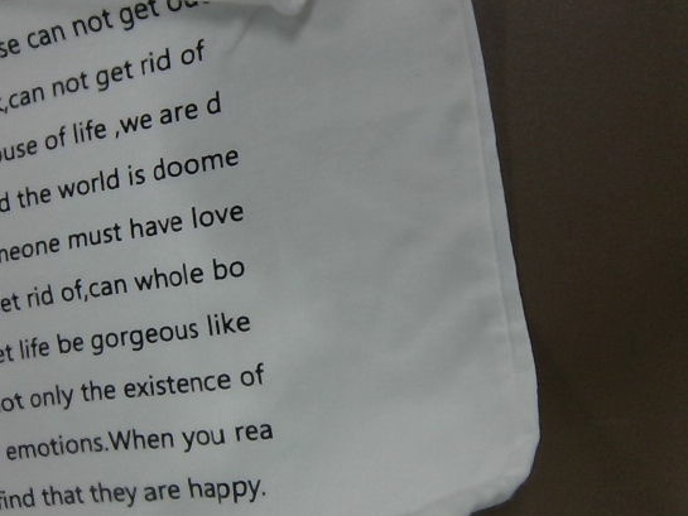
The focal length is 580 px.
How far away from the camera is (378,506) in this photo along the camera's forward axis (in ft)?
0.740

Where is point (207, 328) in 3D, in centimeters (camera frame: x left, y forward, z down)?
(5.6, 24.4, 2.9)

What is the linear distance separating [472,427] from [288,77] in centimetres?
15.4

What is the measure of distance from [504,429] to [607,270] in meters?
0.069

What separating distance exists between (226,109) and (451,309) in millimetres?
122

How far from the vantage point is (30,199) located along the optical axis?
0.263 metres

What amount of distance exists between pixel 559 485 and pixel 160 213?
189mm

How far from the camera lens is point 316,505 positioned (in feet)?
0.767

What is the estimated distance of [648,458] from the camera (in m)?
0.203

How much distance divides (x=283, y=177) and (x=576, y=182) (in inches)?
4.38

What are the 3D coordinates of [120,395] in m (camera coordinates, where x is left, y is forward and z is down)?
(0.096, 0.255, 0.059)

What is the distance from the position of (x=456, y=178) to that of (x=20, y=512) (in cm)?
24.4

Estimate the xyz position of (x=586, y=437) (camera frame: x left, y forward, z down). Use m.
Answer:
(-0.088, 0.208, 0.065)

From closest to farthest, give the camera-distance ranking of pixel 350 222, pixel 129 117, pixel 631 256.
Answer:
pixel 631 256
pixel 350 222
pixel 129 117

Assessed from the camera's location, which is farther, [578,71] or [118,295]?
[118,295]

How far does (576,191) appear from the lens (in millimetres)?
207

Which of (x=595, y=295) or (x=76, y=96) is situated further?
(x=76, y=96)

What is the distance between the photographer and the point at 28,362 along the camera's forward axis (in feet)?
0.872

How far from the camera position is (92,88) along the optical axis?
25.4cm

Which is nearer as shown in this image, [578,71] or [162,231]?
[578,71]

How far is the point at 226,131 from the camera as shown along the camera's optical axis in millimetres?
241

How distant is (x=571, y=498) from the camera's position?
210mm

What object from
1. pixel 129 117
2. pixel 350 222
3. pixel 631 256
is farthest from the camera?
pixel 129 117
